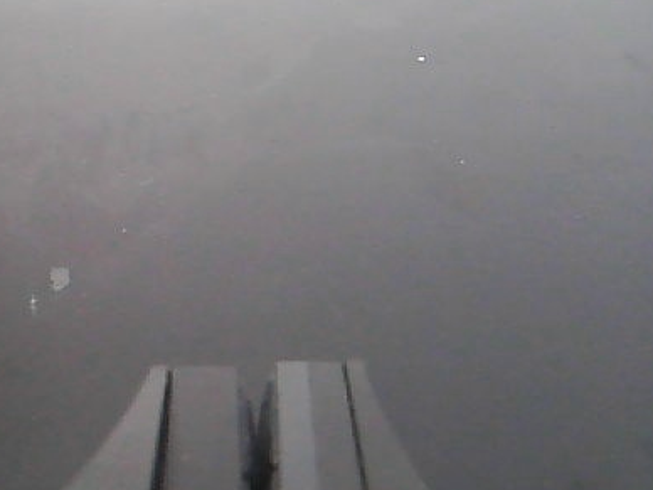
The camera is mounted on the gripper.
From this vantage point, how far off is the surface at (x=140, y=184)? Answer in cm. 39.9 centimeters
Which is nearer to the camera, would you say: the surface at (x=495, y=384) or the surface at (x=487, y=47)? the surface at (x=495, y=384)
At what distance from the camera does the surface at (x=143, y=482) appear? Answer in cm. 8.8 centimeters
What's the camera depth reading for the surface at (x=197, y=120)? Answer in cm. 45.3 centimeters
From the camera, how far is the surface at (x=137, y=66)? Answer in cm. 50.5 centimeters
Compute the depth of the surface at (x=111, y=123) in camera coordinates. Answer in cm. 44.6 centimeters
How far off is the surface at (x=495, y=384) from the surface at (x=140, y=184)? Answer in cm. 19.4 centimeters
